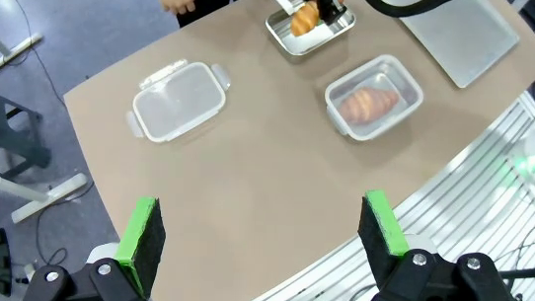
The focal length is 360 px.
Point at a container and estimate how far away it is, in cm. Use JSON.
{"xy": [384, 73], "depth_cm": 75.9}
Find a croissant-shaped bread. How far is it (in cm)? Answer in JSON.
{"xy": [366, 104], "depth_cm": 73.7}
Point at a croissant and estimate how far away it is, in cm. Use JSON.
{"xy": [305, 20], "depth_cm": 68.1}
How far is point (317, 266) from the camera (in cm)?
74.1
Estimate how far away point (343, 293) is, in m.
0.717
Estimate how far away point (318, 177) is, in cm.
69.0
